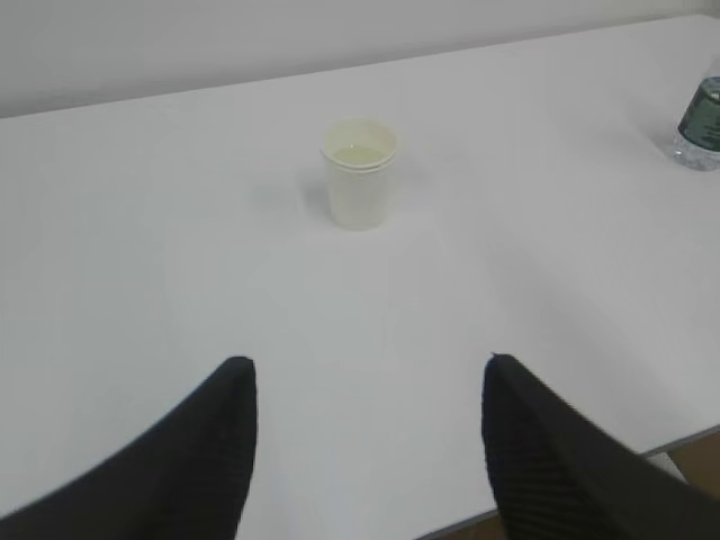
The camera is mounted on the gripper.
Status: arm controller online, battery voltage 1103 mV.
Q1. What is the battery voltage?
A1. The battery voltage is 1103 mV.

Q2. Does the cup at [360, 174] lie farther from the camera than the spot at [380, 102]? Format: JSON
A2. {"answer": false}

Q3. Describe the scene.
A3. A pale, open-topped cup stands on a white tabletop. Part of a clear bottle with a dark green label shows at the right edge. Two dark gripper fingers reach in from the bottom of the view.

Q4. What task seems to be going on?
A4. The gripper may be about to reach for something on the table, though it isn't holding anything yet.

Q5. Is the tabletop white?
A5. Yes, it's white.

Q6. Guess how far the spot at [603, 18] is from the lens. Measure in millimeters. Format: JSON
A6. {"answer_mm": 814}

